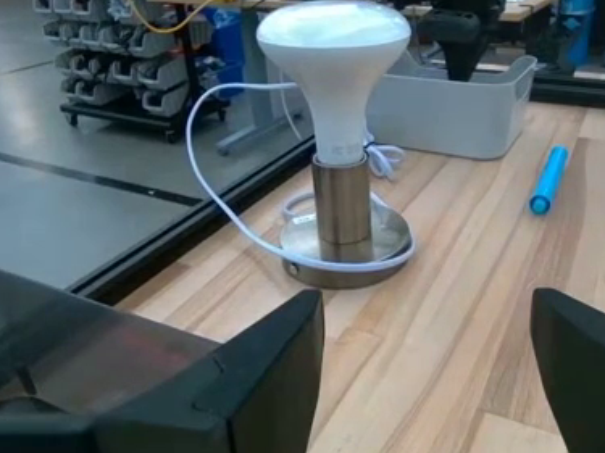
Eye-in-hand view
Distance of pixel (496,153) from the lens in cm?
~52.1cm

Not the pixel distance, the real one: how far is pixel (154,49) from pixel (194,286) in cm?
~289.3cm

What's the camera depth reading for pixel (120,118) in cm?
~334.9cm

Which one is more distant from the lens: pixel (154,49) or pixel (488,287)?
pixel (154,49)

